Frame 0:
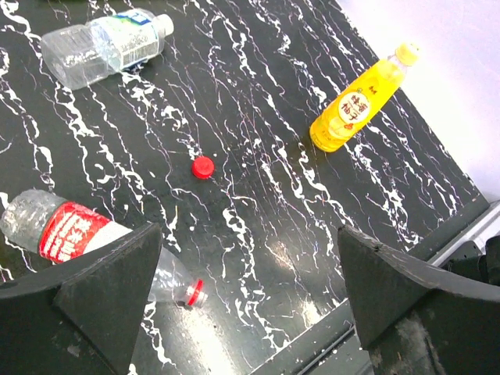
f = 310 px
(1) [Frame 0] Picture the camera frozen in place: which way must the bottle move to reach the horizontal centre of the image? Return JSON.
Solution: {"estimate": "left"}
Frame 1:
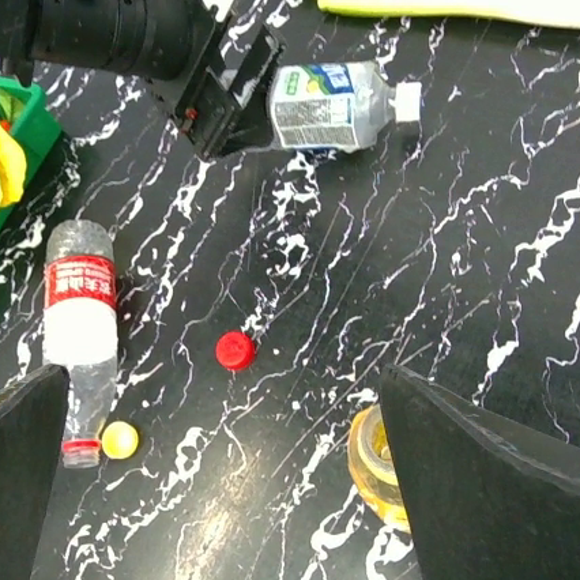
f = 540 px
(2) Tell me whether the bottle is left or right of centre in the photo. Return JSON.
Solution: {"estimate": "left"}
